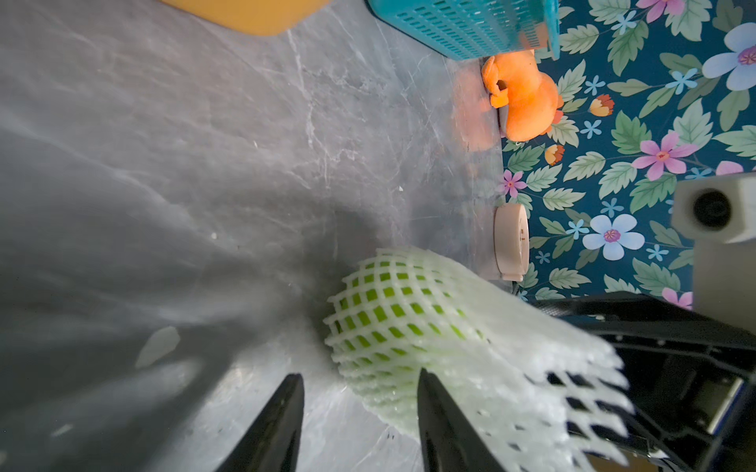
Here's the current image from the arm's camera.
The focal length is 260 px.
lateral/vertical alignment correction for the basket at column 471, row 28
In millimetres, please. Leave out the unit. Positive means right and up.

(88, 135)

Tell me the along-axis distance from the gripper's tips to the basket at column 471, row 28. In millimetres, please. Leave out the unit.

207

